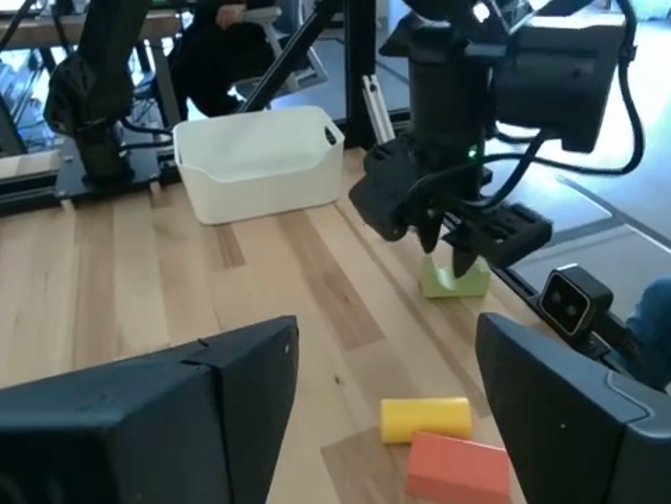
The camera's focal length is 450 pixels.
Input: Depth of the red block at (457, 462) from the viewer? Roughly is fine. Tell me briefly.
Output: The red block at (457, 462) sits about 279 millimetres away.
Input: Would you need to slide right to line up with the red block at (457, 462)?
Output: Yes.
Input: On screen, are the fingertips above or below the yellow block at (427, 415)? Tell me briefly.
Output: In the image, the fingertips are above the yellow block at (427, 415).
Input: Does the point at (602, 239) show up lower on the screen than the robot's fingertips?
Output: No.
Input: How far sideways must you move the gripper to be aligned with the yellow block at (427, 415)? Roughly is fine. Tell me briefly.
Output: It's 44 millimetres right.
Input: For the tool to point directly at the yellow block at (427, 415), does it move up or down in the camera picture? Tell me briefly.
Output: Down from the camera's view.
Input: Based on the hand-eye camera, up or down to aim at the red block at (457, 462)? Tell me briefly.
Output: Should be down.
